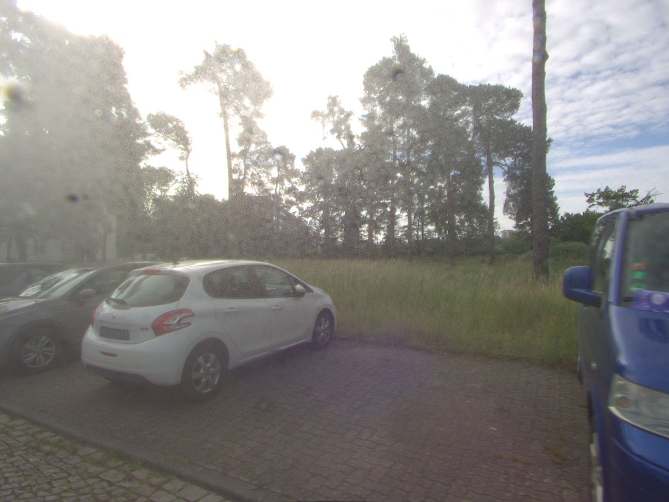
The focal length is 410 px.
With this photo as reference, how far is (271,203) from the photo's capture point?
66.4m

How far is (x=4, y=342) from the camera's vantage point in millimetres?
5240

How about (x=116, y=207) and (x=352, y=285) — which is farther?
(x=116, y=207)

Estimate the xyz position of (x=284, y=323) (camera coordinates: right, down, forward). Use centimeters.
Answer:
(-70, 96, 565)

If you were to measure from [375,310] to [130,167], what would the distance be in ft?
56.3

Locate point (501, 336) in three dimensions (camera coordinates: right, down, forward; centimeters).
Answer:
(263, 129, 653)

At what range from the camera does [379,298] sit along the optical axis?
10560 mm

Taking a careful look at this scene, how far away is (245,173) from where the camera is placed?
2421 inches

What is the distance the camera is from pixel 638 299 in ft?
7.74

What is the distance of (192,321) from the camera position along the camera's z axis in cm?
434

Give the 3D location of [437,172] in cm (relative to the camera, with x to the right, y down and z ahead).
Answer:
(1193, -872, 4788)

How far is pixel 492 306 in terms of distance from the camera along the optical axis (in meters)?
8.51

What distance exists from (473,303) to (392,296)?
2.22 metres

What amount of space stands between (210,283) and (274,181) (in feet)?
190

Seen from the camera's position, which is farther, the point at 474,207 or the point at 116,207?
the point at 474,207

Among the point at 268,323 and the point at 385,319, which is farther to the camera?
the point at 385,319

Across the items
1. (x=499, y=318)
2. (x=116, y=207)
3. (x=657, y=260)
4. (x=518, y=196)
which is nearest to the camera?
(x=657, y=260)

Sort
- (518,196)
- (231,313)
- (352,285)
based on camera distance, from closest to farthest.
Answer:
(231,313) < (352,285) < (518,196)

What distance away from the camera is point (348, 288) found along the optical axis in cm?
1030

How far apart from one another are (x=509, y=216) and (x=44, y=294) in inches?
1767

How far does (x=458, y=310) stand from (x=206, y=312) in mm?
6023

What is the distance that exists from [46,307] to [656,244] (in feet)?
23.3

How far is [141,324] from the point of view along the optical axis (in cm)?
422
